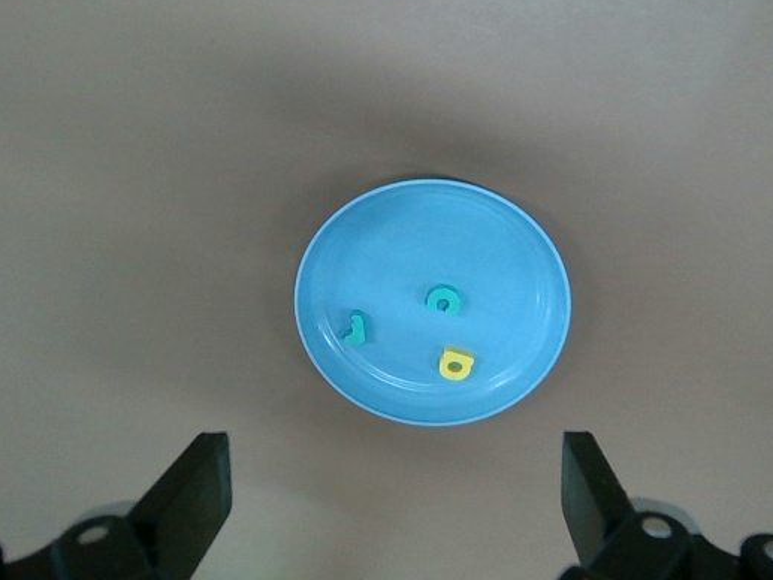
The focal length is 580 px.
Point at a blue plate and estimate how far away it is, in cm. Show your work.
Location: (434, 299)
Opposite edges: (295, 302), (570, 302)
Apparent span = 570 - 295 = 275 px
True span: about 19.8 cm
Distance = focal length * true span / apparent span = 580 * 19.8 / 275 = 41.8 cm
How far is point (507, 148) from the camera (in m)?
0.40
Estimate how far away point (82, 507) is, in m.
0.53
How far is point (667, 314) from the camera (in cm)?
44.1
